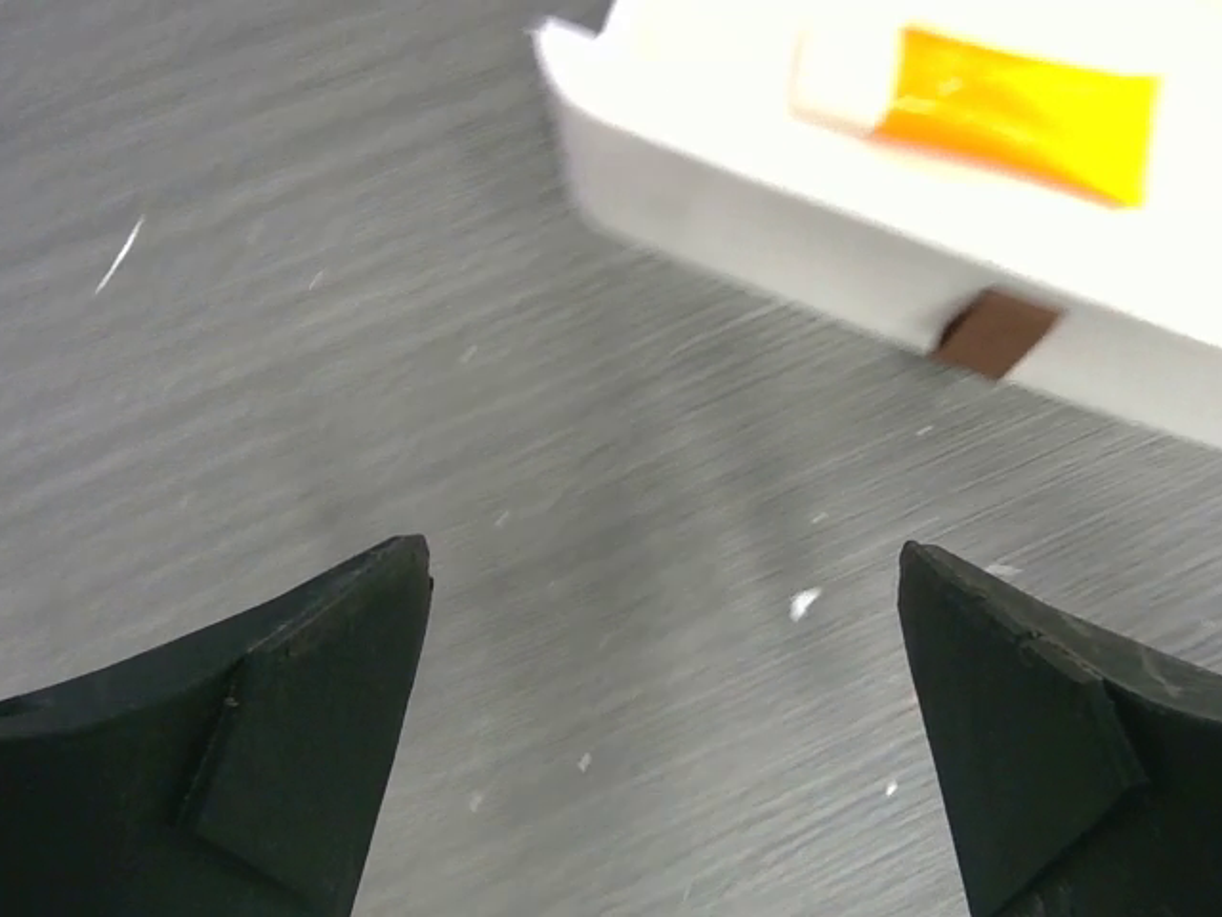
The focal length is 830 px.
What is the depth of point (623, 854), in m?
0.247
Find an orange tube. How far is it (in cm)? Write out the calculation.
Pixel: (1043, 119)
Opposite edges: (796, 69), (1148, 144)
Span in pixels = sqrt((1148 - 796)^2 + (144 - 69)^2) = 360 px
True span ≈ 11.6 cm
Distance from the camera = focal length * true span / span in pixels = 830 * 11.6 / 360 = 26.7 cm
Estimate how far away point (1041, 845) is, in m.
0.092
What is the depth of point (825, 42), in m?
0.249
